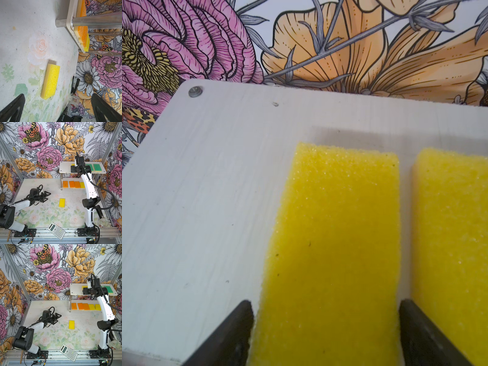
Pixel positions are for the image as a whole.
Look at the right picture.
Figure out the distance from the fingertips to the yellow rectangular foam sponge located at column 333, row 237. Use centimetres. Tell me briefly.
Estimated at 3.1 centimeters.

